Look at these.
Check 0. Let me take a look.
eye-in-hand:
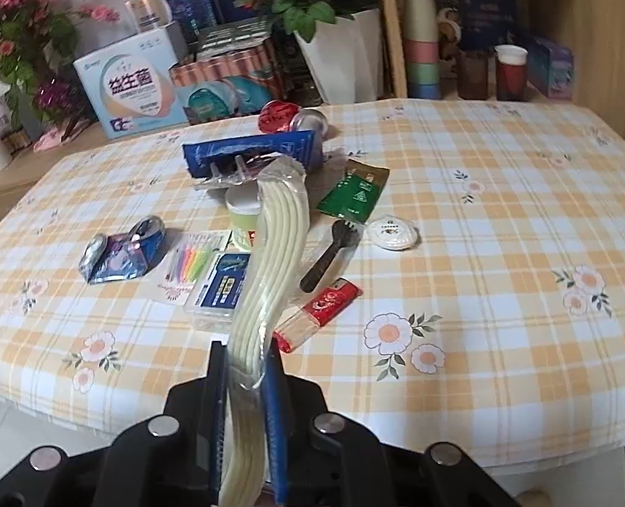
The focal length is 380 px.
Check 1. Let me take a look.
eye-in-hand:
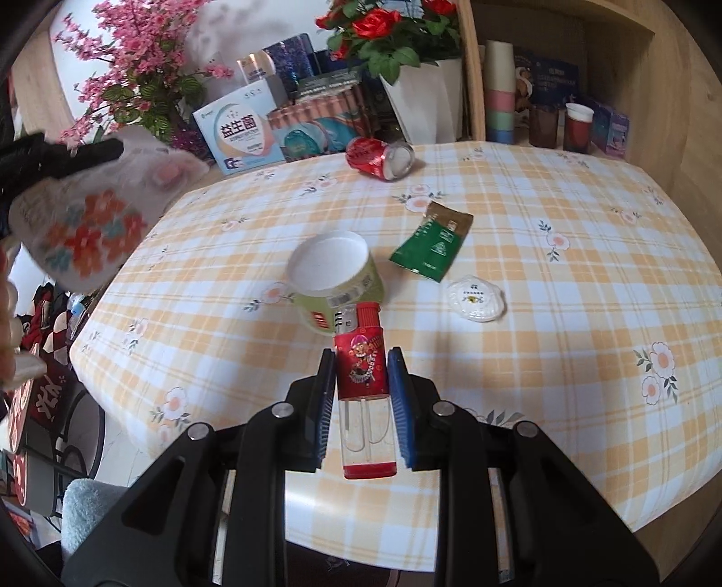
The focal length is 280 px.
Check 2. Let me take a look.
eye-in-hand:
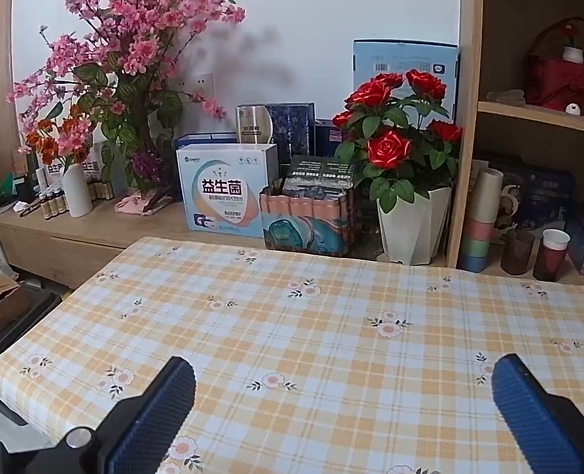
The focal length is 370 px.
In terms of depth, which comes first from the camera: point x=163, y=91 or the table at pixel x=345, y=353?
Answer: the table at pixel x=345, y=353
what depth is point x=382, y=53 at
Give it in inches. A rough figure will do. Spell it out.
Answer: thirty-four inches
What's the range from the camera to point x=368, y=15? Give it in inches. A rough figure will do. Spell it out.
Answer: thirty-five inches
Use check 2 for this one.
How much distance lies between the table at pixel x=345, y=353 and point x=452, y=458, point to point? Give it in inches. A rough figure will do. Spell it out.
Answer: nine inches
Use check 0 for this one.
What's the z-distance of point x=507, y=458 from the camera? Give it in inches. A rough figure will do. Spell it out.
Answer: eight inches
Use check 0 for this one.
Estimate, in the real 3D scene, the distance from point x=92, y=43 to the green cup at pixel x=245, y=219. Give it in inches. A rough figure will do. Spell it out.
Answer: forty-one inches
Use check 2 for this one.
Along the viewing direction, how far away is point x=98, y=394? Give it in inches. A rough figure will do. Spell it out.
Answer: nineteen inches
